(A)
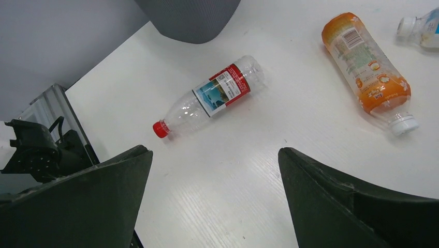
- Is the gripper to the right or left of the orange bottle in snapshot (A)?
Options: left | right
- left
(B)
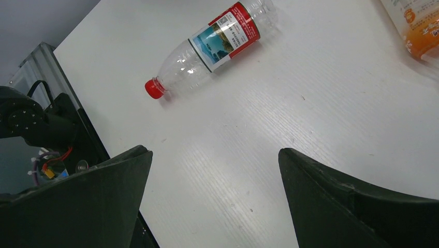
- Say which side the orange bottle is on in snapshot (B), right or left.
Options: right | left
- right
